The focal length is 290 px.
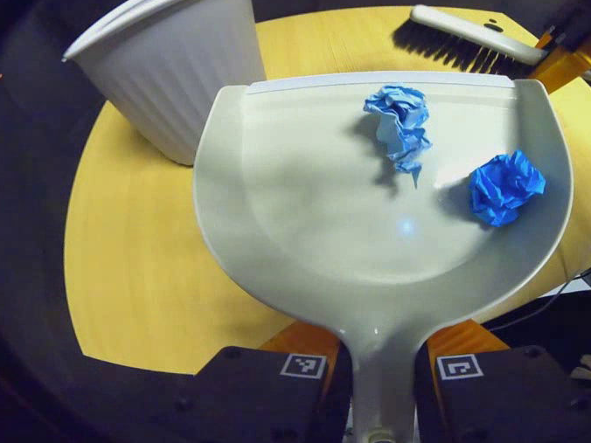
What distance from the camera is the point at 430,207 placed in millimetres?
135

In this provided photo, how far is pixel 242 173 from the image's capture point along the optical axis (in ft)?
0.55

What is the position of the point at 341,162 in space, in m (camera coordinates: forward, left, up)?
(0.151, -0.025, 0.037)

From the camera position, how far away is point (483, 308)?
0.09 metres

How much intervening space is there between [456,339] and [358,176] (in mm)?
106

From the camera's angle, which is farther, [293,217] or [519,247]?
[293,217]

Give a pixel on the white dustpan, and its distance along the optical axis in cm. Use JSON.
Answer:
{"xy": [312, 211], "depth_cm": 15.5}

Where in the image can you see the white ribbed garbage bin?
(176,71)

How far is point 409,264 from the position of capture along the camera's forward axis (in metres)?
0.14

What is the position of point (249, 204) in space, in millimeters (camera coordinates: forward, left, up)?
(164, 27, 11)

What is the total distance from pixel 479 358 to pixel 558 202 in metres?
0.10

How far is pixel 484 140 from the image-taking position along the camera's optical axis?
0.12 m

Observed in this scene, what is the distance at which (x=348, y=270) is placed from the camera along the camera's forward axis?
0.14 m

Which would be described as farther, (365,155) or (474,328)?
(365,155)

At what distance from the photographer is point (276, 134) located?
0.531 ft

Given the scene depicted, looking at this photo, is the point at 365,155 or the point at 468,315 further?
the point at 365,155

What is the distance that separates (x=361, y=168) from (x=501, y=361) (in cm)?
12.5

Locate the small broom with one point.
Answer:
[478, 49]

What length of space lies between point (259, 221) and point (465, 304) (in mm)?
118

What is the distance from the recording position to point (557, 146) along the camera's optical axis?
9.2 centimetres
